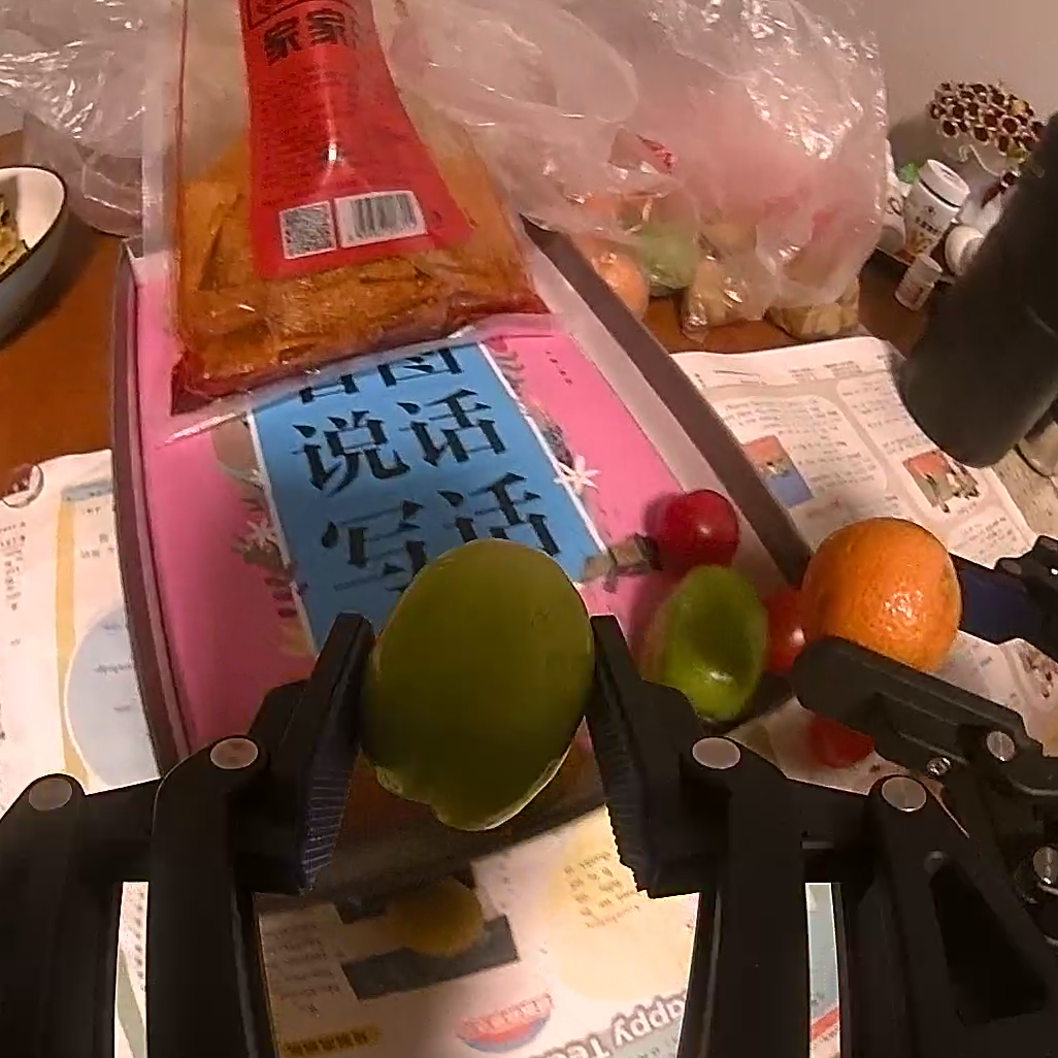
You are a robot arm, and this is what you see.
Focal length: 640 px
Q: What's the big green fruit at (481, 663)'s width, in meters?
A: Around 0.035 meters
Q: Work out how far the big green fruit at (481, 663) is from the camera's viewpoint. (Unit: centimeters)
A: Around 9.4 centimeters
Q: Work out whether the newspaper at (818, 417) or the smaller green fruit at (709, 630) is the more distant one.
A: The newspaper
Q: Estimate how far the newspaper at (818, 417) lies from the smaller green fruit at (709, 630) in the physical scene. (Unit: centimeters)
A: Around 21.0 centimeters
